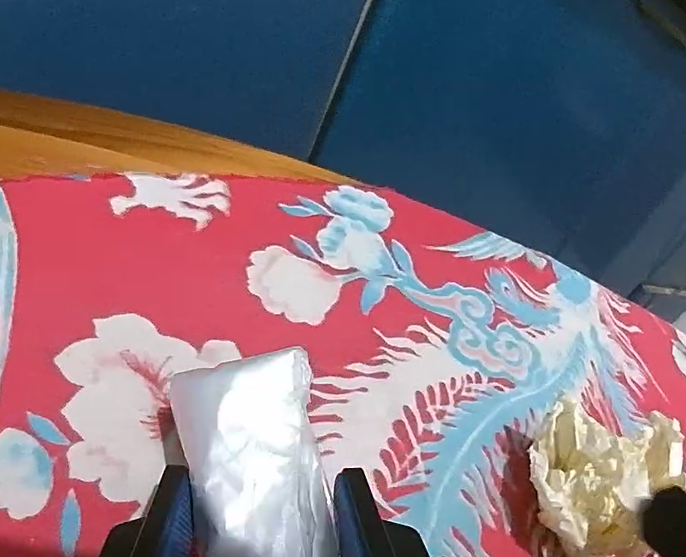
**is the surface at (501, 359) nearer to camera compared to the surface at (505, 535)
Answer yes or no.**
no

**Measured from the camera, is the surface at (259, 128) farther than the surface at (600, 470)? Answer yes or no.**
yes

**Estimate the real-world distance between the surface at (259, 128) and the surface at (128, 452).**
approx. 37.2cm

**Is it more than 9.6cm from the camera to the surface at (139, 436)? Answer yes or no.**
yes

